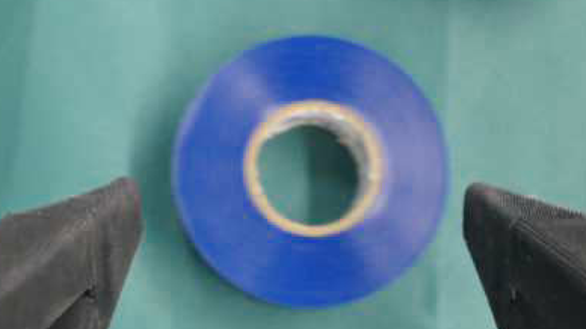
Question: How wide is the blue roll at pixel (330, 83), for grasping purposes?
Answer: 7.3 cm

